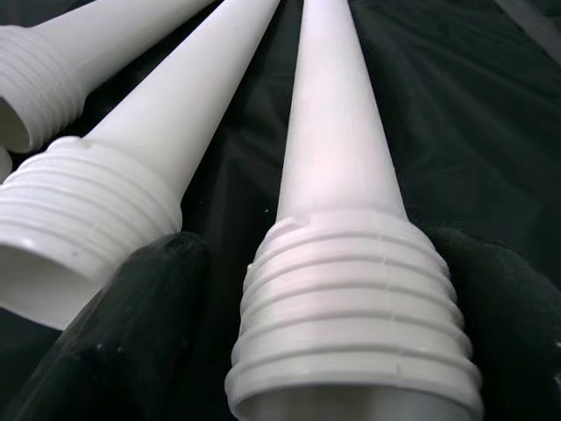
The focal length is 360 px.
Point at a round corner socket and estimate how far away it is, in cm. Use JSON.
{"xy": [41, 94], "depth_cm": 12.1}
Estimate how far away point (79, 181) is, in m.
0.08
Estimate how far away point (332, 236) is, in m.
0.07
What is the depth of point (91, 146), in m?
0.09
